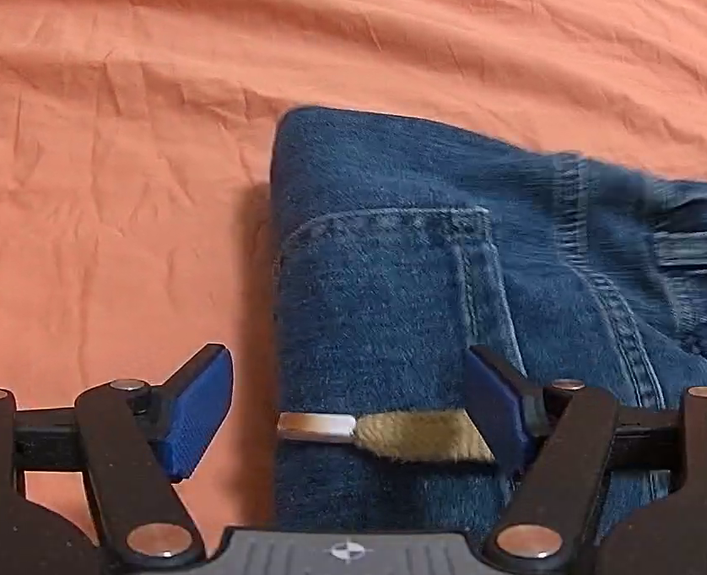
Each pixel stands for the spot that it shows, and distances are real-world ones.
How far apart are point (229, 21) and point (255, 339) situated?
206 millimetres

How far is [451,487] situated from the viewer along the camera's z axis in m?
0.154

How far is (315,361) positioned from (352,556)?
0.110 metres

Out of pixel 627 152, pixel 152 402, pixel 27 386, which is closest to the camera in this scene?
pixel 152 402

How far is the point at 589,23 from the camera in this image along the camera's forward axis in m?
0.426

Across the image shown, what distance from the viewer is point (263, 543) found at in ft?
0.214

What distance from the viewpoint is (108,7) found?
1.075 feet

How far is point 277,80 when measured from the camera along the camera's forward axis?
1.042 feet

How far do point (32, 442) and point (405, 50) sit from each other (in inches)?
12.98

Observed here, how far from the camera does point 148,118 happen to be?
28.6cm

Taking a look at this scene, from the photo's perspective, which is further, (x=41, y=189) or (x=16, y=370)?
(x=41, y=189)

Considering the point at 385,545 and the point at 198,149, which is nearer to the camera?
the point at 385,545

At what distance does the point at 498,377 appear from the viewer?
0.403 feet

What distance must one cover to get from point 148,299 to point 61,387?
5.1cm

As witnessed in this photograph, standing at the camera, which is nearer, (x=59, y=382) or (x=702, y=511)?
(x=702, y=511)

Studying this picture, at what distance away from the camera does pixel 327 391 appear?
167 mm

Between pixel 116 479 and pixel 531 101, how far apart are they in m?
0.343

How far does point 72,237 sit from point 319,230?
122 millimetres

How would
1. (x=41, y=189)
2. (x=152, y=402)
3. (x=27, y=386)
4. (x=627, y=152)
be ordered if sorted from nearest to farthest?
(x=152, y=402)
(x=27, y=386)
(x=41, y=189)
(x=627, y=152)

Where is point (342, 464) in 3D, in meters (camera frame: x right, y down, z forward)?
(-0.003, 0.046, 0.158)

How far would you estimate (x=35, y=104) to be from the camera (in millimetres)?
274

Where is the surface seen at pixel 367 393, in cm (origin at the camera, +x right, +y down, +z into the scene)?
(0.4, 2.8, 16.5)

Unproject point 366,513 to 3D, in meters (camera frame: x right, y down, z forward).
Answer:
(0.003, 0.057, 0.152)
